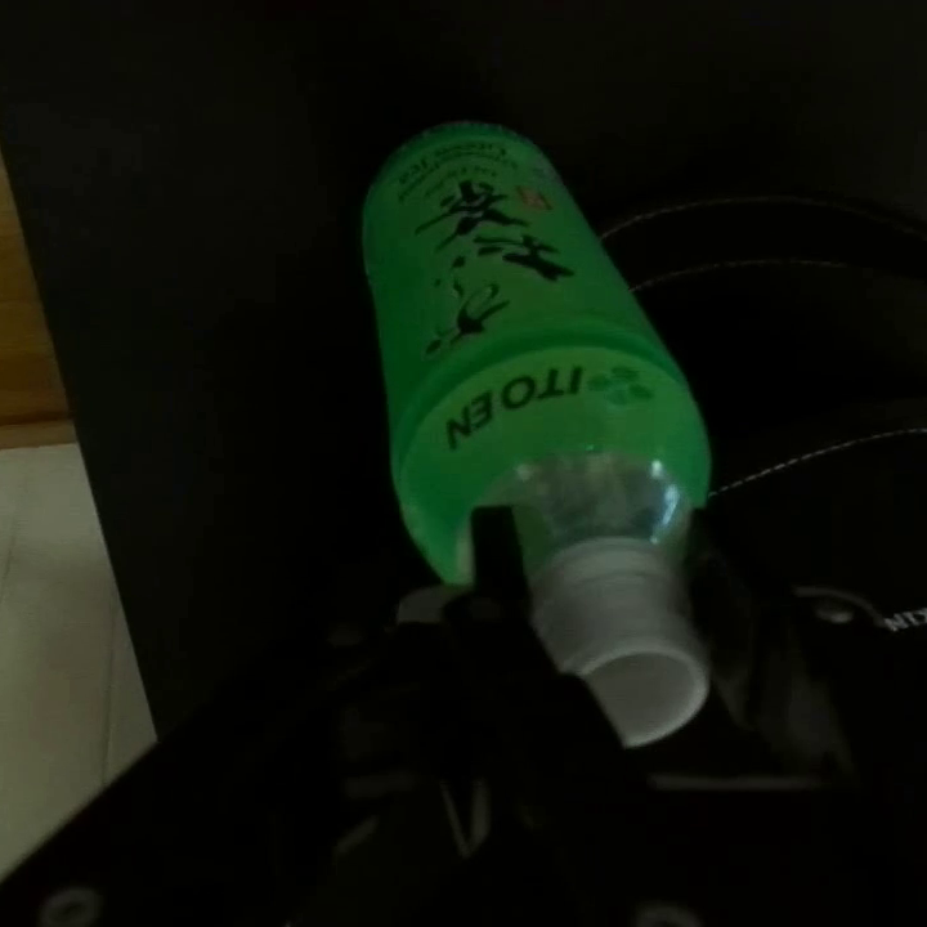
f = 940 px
The green-labelled tea bottle sits 0.171 m from the camera.
Edge to edge, the green-labelled tea bottle spans 0.061 m.
In this image, the depth of the white cap is roughly 0.148 m.
